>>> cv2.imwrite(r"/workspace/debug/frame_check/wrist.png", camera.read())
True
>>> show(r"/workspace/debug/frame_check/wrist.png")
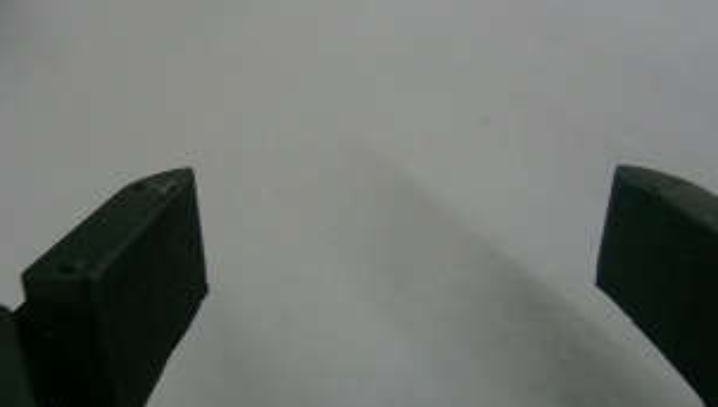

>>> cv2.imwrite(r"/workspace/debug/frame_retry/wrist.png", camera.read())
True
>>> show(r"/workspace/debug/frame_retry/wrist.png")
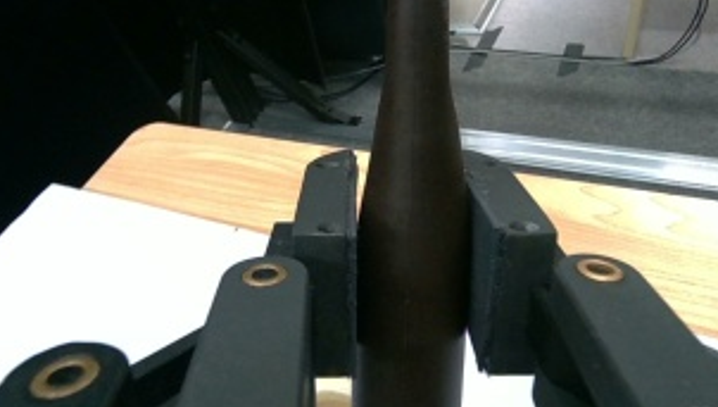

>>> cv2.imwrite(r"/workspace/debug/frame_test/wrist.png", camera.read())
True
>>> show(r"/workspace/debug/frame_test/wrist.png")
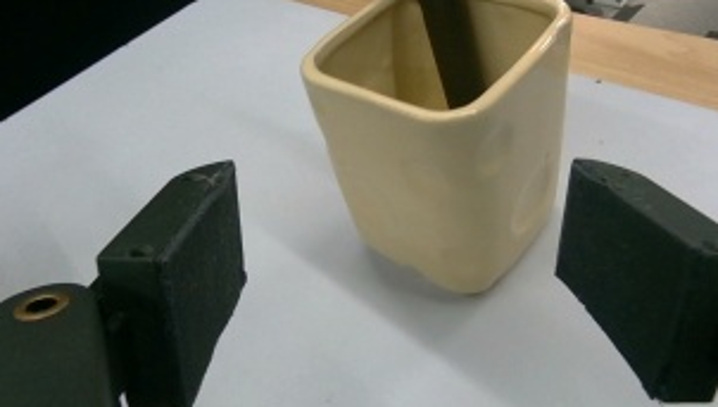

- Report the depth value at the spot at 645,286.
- 0.080 m
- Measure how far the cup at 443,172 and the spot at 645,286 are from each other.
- 0.101 m
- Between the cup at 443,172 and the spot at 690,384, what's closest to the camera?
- the spot at 690,384
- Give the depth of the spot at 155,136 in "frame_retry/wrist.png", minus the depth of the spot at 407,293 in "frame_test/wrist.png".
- 0.229 m
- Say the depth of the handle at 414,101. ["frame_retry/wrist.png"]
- 0.088 m
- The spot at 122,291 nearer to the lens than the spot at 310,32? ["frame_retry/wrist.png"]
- yep
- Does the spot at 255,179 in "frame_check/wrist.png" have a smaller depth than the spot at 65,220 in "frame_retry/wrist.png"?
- yep
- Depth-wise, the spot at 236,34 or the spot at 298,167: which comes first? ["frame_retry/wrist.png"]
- the spot at 298,167
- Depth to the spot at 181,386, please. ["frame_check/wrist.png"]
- 0.150 m
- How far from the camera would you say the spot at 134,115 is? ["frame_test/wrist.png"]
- 0.407 m
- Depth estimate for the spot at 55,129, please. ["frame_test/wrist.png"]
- 0.417 m
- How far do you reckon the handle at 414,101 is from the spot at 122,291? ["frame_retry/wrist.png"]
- 0.306 m
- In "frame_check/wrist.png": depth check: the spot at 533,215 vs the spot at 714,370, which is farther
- the spot at 533,215
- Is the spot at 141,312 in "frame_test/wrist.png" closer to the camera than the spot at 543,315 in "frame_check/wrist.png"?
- yep
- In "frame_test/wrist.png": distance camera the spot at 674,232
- 0.074 m
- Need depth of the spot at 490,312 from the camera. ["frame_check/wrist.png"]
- 0.135 m
